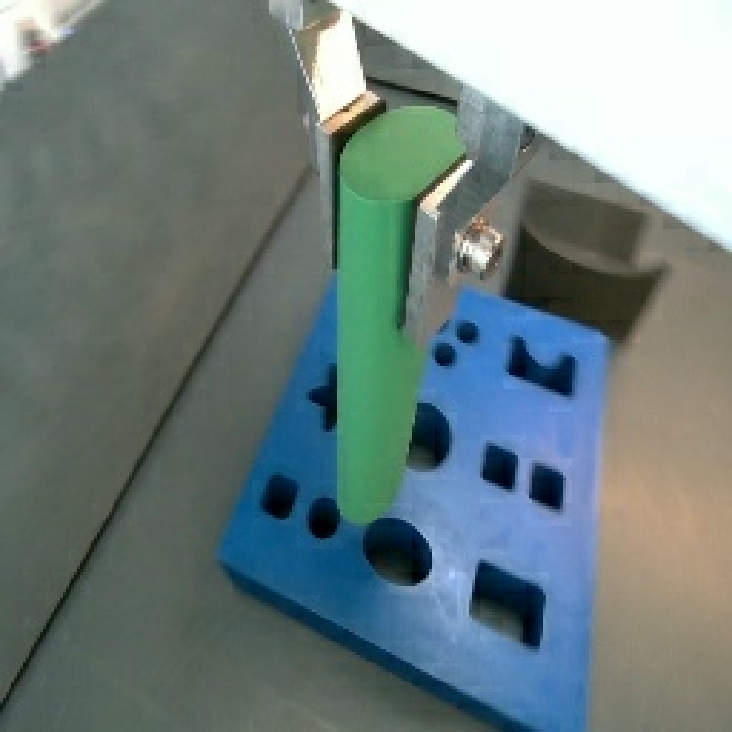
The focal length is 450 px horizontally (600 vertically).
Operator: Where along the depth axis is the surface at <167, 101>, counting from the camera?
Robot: The depth is 41.4 centimeters.
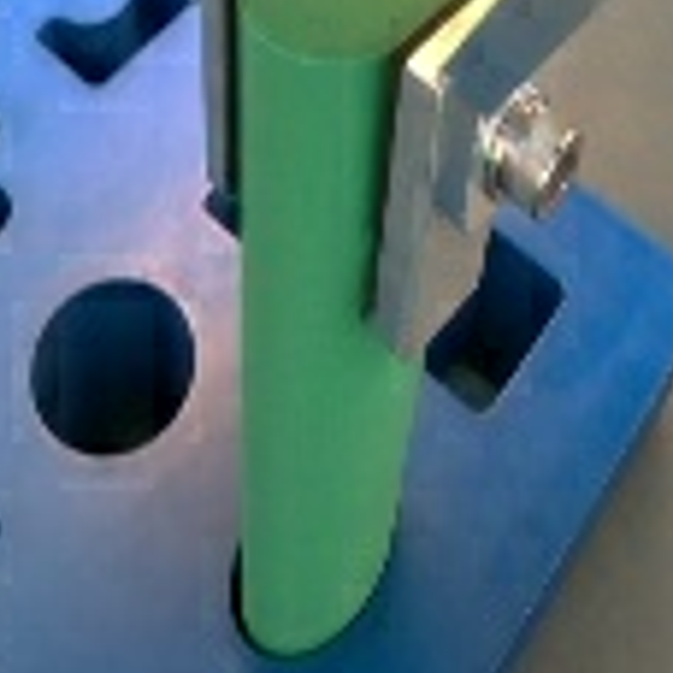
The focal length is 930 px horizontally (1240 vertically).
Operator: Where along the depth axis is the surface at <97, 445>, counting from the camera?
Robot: The depth is 28.0 centimeters.
